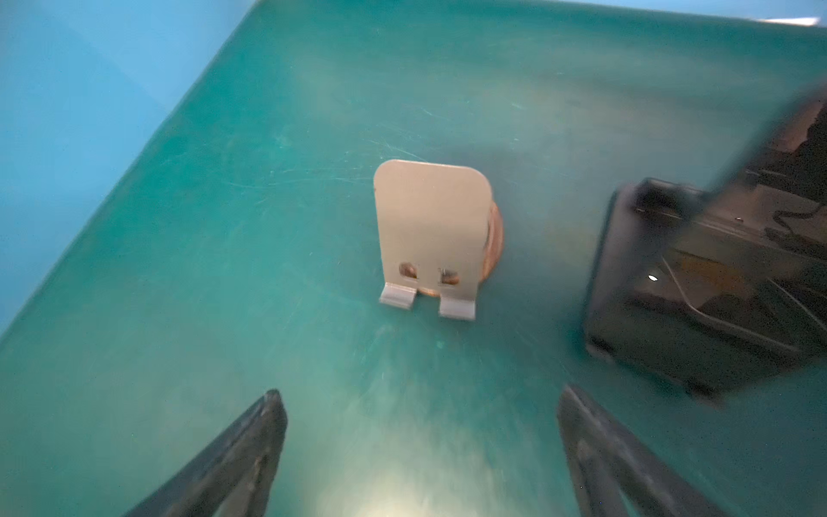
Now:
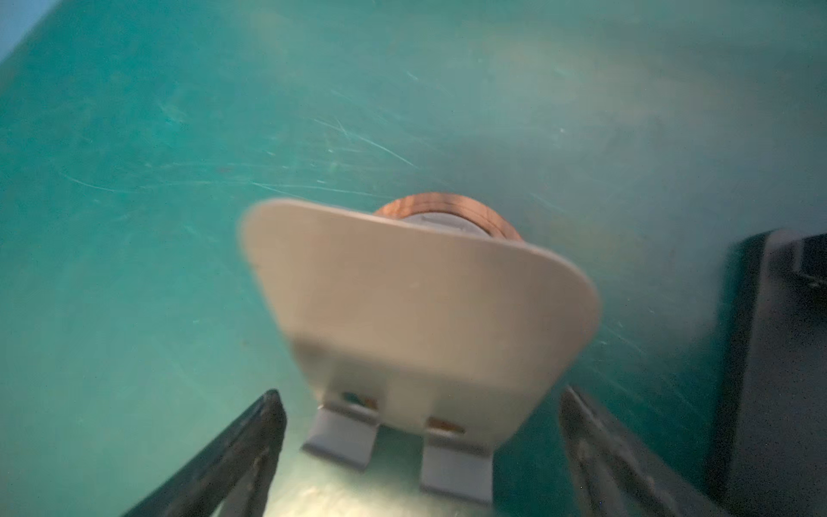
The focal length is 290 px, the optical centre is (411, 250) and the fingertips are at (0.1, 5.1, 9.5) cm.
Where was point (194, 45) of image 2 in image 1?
[292, 99]
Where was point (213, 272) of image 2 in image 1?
[317, 227]
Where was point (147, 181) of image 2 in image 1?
[272, 180]
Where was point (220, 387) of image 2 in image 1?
[329, 284]
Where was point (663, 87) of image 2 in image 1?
[575, 112]
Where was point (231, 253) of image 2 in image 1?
[327, 216]
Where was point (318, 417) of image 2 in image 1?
[385, 288]
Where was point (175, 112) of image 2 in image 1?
[284, 140]
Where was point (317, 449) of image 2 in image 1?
[385, 302]
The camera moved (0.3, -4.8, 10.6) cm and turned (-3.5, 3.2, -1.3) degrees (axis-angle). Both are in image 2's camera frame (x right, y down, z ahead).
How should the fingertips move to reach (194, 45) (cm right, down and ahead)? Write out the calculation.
In image 1: (292, 99)
Lens distortion: small
With the camera's turn undone = (292, 99) rotated by (3.5, -3.2, 1.3) degrees = (272, 68)
Shift in x = 272 − 194 = 78 px
Pixels from centre = 272 − 411 = -139 px
Depth = (focal length × move right − pixels from centre × move ahead) / shift = (290 × 0.3 − (-139) × 10.6) / 78 = (87 − (-1473.4)) / 78 = 1560.4 / 78 = 20.0 cm
Right of the camera ≈ -15.0 cm
Down from the camera ≈ -13.2 cm
Offset = (right, down, depth) − fingertips = (-15.0, -13.2, 20.0) − (0.1, 5.1, 9.5) = (-15.1, -18.3, 10.5) cm
If I closed now, would that point be between the fingertips? no
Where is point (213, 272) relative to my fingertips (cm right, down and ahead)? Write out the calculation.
In image 1: (317, 227)
Lens distortion: small
With the camera's turn undone = (317, 227) rotated by (3.5, -3.2, 1.3) degrees = (299, 206)
Shift in x = 299 − 213 = 86 px
Pixels from centre = 299 − 411 = -112 px
Depth = (focal length × move right − pixels from centre × move ahead) / shift = (290 × 0.3 − (-112) × 10.6) / 86 = (87 − (-1187.2)) / 86 = 1274.2 / 86 = 14.8 cm
Right of the camera = (x − centre x) × depth / focal length = (213 − 411) × 14.8 / 290 = -10.1 cm
Down from the camera = (y − centre y) × depth / focal length = (272 − 250) × 14.8 / 290 = 1.1 cm
Offset = (right, down, depth) − fingertips = (-10.1, 1.1, 14.8) − (0.1, 5.1, 9.5) = (-10.2, -4.0, 5.3) cm
If I closed now, would that point be between the fingertips? no
